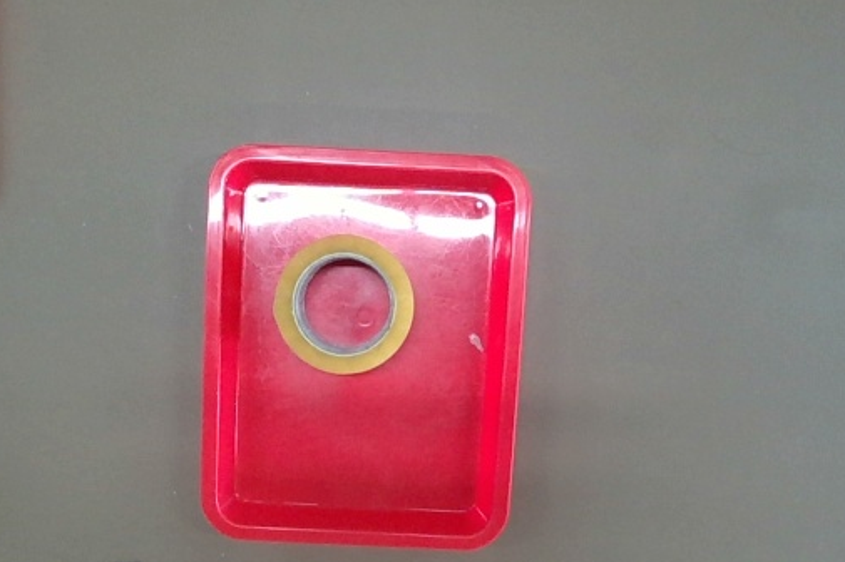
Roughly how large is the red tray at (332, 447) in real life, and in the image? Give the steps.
Actual size ≈ 33.1 cm
Edge pixels: (353, 542), (372, 151)
Size in pixels = √((372 - 353)² + (542 - 151)²) = 391 px
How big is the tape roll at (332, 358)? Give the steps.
Actual size ≈ 11.1 cm
Edge pixels: (343, 235), (343, 373)
Size in pixels = 373 - 235 = 138 px
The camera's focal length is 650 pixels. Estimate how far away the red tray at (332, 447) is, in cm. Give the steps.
Depth = focal length · actual size / size in pixels = 650 · 33.1 / 391 = 55.0 cm
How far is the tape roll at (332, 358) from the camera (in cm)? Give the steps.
Depth = focal length · actual size / size in pixels = 650 · 11.1 / 138 = 52.3 cm
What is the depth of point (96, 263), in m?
0.57
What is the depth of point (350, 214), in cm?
56.1
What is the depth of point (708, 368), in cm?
57.4
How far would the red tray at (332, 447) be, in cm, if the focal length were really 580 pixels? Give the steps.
Depth = focal length · actual size / size in pixels = 580 · 33.1 / 391 = 49.1 cm
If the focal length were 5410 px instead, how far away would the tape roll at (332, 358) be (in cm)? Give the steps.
Depth = focal length · actual size / size in pixels = 5410 · 11.1 / 138 = 435.2 cm
